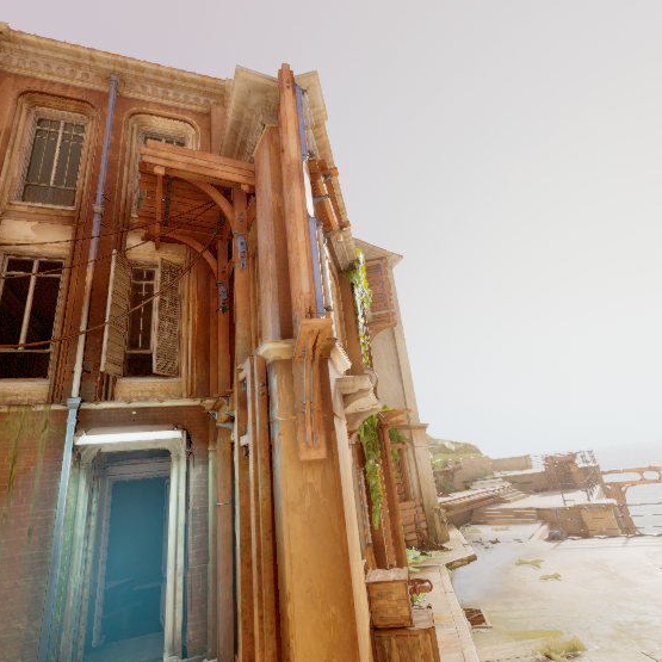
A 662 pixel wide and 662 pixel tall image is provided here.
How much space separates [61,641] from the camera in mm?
5726

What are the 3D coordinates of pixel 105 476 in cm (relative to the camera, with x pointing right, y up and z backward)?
(-503, -325, -848)

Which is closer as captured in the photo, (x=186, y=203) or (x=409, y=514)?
(x=186, y=203)

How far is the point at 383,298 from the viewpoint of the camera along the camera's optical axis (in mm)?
16771

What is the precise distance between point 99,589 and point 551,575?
35.1 feet

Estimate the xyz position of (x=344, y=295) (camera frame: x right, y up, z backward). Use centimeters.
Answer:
(38, 103, -1102)

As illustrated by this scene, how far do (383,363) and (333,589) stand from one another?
13068 millimetres

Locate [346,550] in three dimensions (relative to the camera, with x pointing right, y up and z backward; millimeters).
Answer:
(169, -2394, -4133)

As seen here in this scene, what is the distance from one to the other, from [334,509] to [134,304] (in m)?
10.0

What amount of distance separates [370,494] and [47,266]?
966 centimetres

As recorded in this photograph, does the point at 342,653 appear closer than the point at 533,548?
Yes

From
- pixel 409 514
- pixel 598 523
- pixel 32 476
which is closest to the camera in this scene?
pixel 32 476

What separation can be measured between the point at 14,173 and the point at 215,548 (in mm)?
8711

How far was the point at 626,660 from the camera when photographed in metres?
5.77

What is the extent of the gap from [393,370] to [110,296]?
1214cm

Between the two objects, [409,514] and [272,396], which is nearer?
[272,396]

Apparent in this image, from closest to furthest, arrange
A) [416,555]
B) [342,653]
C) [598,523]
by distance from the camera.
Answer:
1. [342,653]
2. [416,555]
3. [598,523]

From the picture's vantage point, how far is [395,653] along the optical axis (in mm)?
4833

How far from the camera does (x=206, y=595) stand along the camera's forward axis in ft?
20.7

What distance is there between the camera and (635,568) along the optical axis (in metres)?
9.88

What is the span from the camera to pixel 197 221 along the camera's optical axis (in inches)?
317

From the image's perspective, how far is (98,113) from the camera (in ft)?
29.9

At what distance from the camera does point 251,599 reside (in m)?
4.45
